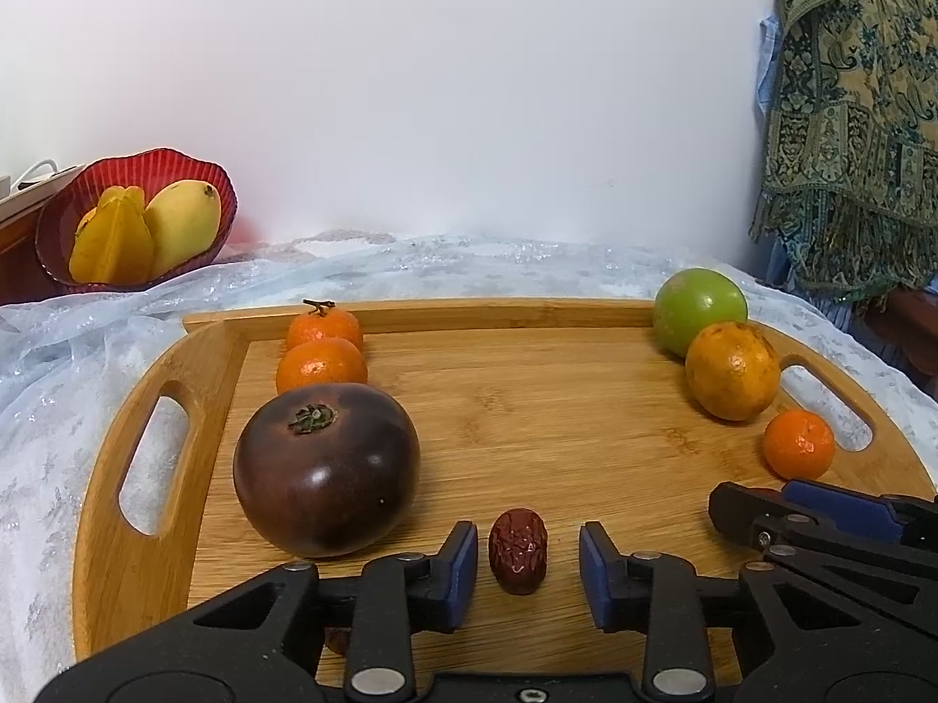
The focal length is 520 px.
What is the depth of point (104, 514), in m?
0.120
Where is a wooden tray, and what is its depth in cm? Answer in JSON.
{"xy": [535, 416], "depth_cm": 24.3}
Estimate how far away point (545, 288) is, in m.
0.414
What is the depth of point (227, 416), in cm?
21.1
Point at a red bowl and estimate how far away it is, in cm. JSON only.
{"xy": [157, 171], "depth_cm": 39.3}
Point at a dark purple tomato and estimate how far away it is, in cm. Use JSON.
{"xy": [326, 467], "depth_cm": 14.2}
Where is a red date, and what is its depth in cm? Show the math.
Position in the image: (518, 550)
Opposite edges: (517, 507), (517, 595)
Apparent size = 595 - 507 = 88 px
True size ≈ 2.9 cm
Depth = focal length * true size / apparent size = 520 * 2.9 / 88 = 17.1 cm
